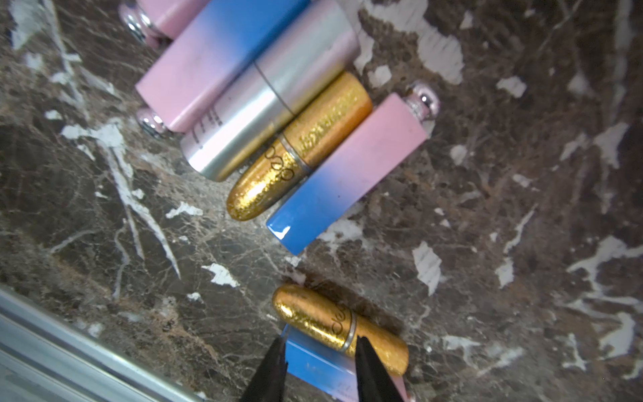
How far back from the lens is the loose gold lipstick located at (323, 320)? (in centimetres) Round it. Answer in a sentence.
The loose gold lipstick located at (323, 320) sits 11 centimetres from the camera.
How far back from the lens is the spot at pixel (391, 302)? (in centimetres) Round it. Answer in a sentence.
The spot at pixel (391, 302) sits 12 centimetres from the camera.
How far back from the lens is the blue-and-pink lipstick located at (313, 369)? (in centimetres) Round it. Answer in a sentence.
The blue-and-pink lipstick located at (313, 369) sits 11 centimetres from the camera.
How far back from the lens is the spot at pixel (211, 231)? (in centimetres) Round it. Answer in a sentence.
The spot at pixel (211, 231) sits 12 centimetres from the camera.
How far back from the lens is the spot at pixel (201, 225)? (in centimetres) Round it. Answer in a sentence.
The spot at pixel (201, 225) sits 12 centimetres from the camera.
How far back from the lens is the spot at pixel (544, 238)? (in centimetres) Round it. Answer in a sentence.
The spot at pixel (544, 238) sits 11 centimetres from the camera.
